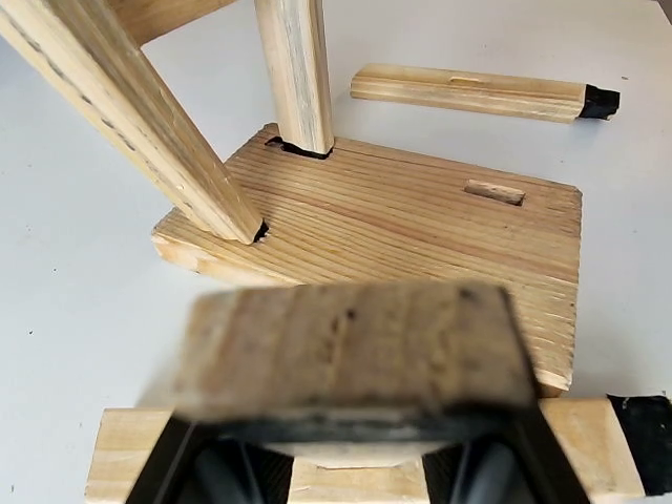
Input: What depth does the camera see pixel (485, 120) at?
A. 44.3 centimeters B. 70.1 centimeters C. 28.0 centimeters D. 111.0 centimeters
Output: C. 28.0 centimeters
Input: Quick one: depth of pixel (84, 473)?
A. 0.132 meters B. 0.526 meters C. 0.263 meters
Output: A. 0.132 meters
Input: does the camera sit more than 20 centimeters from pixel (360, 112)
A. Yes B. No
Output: A. Yes
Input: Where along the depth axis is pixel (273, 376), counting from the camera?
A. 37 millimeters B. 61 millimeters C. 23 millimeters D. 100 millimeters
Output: B. 61 millimeters
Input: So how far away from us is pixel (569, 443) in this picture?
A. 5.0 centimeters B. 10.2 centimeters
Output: B. 10.2 centimeters
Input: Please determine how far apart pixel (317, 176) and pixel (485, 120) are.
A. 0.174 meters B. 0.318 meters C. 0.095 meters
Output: A. 0.174 meters
